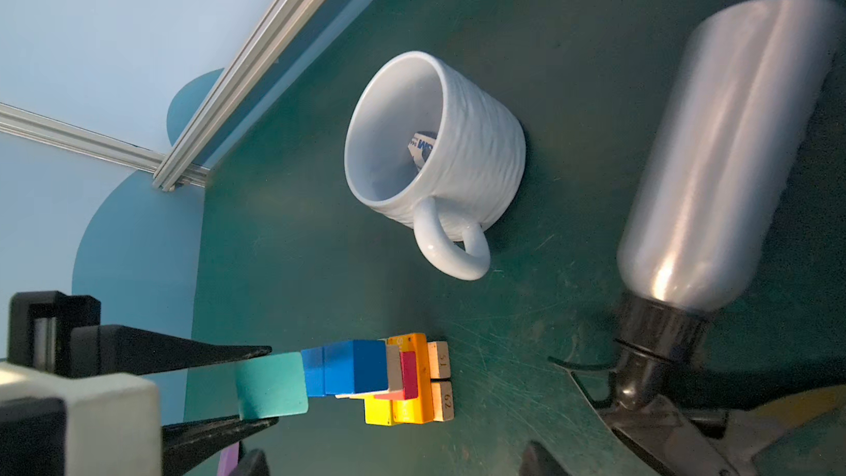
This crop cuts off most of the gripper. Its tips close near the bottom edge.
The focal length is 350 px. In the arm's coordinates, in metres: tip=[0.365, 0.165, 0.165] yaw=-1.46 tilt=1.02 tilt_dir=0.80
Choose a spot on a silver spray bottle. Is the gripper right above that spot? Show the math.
Silver spray bottle: at (722, 159)
Spot straight below the gripper: (575, 409)
Offset right in the image ≈ 0.081 m
Offset up in the image ≈ 0.095 m
Image right, in the arm's axes = (cos(yaw), sin(yaw)) = (cos(-1.46), sin(-1.46)) = (0.111, -0.994)
Image up, in the arm's axes = (-sin(yaw), cos(yaw)) = (0.994, 0.111)
Move = offset right × image right + offset up × image up = 0.081 × (0.111, -0.994) + 0.095 × (0.994, 0.111) = (0.103, -0.070) m
Goal = tip + move = (0.365, 0.165) + (0.103, -0.070) = (0.468, 0.095) m
Length of the move = √(0.103² + (-0.070)²) = 0.125 m
Lined up (within 0.02 m)? 0.125 ≥ 0.02, so no
